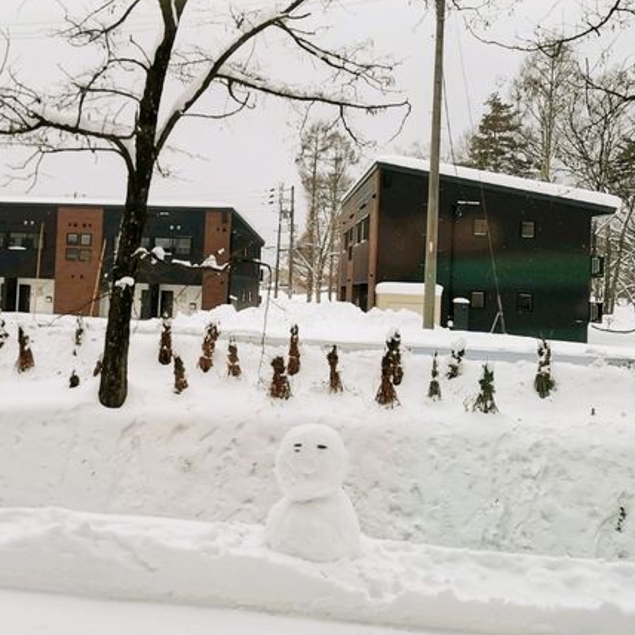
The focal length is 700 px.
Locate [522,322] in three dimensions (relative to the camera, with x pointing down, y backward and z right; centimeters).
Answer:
(14, -2247, 645)

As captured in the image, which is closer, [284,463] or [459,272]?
[284,463]

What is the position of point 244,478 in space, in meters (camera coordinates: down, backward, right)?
(1.75, -7.69, -0.81)

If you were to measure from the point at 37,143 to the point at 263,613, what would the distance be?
5.96 m

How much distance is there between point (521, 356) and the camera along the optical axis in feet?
41.7

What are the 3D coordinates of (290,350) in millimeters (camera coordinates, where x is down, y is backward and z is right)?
(431, -9161, -365)

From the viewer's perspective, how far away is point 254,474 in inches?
303

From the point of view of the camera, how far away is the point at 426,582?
4.44 m

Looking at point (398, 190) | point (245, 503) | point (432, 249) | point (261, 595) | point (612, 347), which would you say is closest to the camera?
point (261, 595)

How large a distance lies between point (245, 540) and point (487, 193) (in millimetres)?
19242

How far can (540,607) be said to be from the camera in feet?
14.0

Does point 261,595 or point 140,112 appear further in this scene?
point 140,112

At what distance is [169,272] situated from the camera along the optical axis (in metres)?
27.8

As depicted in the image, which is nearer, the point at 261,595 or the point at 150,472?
the point at 261,595

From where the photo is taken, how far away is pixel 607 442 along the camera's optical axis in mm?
7642

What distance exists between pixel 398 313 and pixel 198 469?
1168 cm

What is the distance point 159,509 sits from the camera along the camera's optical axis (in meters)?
7.60

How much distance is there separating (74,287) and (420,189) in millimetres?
16684

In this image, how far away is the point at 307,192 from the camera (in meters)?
41.9

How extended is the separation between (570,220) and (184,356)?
16.6 m

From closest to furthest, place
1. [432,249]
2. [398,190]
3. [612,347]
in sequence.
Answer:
[432,249] → [612,347] → [398,190]

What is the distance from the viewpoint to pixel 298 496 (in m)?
4.82

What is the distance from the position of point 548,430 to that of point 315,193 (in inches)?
1239
